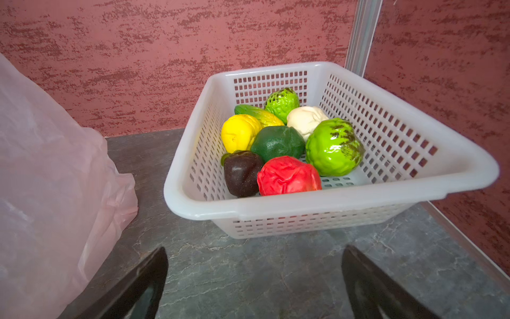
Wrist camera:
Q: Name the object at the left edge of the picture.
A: It is a pale, translucent plastic bag.
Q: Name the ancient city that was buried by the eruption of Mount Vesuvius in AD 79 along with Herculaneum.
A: Pompeii was buried along with Herculaneum by that eruption.
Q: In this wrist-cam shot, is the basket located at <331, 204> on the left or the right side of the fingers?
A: right
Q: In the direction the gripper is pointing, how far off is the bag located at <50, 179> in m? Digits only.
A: 0.066
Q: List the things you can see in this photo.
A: There is a white basket of colorful toy-like fruits and vegetables, a pale translucent plastic bag, a dark gray surface, a reddish textured wall and two dark gripper fingers.
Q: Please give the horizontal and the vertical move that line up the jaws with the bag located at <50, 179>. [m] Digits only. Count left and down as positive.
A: 0.169, -0.002
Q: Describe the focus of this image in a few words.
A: Slightly soft, but mostly clear.
